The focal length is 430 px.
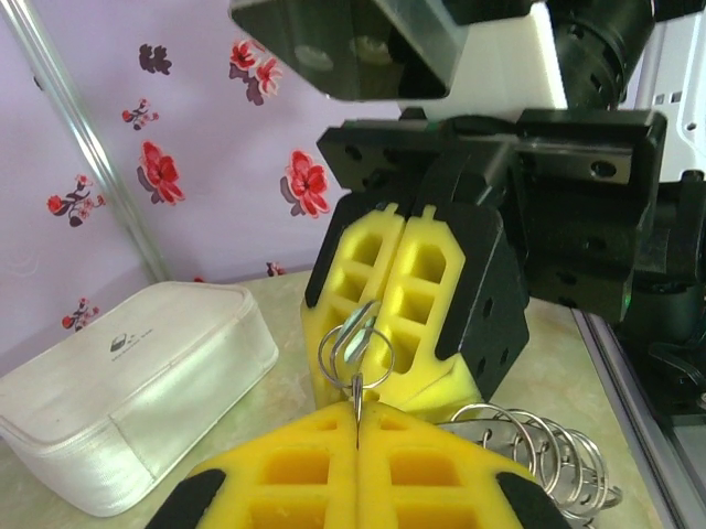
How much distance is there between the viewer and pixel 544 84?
11.6 centimetres

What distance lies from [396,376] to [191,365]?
371 mm

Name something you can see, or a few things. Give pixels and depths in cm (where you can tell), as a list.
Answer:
- keyring (355, 388)
- white square box (121, 386): 40.6 cm
- metal strip (562, 482)

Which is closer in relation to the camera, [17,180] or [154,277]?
[17,180]

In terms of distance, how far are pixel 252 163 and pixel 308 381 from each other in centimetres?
41.7

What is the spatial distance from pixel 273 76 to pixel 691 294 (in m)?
0.600

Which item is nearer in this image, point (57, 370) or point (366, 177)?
point (366, 177)

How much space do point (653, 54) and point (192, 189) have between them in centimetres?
69.2

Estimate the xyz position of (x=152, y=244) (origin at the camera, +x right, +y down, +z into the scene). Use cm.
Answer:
(-39.5, -3.9, 85.2)

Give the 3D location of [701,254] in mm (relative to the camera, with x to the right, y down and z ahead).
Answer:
(245, -7, 302)

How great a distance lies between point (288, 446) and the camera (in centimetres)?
7.1

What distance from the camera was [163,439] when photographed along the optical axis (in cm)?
40.7

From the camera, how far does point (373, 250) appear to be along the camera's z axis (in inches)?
5.11

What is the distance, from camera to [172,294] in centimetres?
56.7

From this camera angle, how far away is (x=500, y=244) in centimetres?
10.7

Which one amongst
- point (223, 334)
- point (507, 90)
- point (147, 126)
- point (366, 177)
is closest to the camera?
point (507, 90)

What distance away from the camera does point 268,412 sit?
0.453 meters

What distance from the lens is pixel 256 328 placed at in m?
0.502
